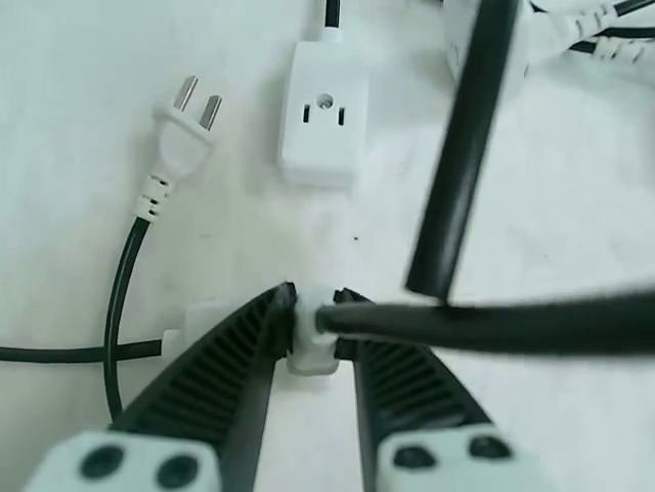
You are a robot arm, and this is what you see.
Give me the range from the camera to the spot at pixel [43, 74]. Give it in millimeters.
The depth is 162 millimeters.
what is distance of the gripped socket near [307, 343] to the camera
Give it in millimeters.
Around 123 millimeters.
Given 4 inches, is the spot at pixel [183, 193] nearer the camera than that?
No.
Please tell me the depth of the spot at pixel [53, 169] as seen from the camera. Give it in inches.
Roughly 6.2 inches from the viewpoint.
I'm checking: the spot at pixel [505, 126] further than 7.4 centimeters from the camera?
Yes.
